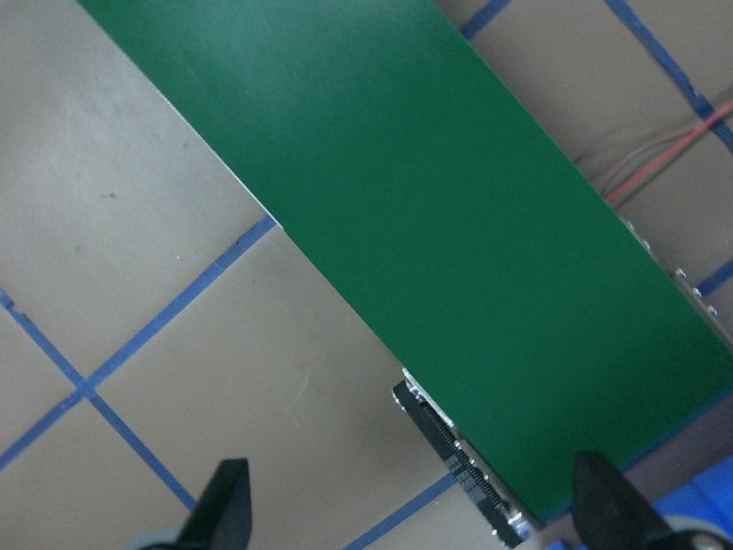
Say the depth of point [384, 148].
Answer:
29.8 centimeters.
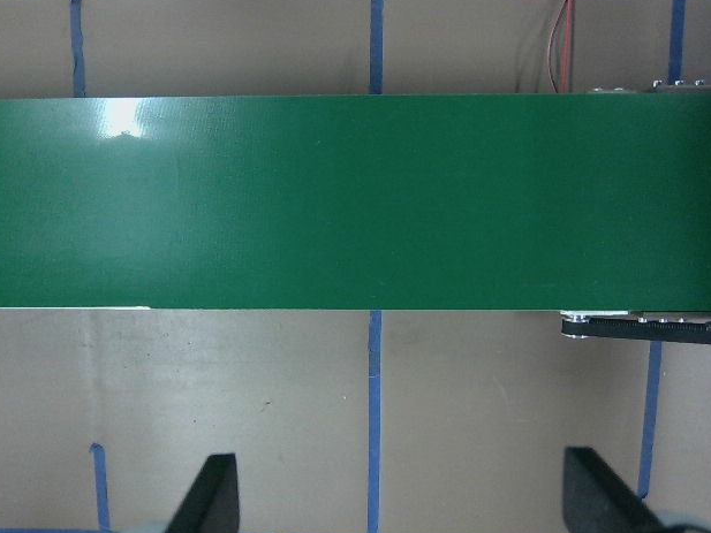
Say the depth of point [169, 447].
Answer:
47.2 centimeters.
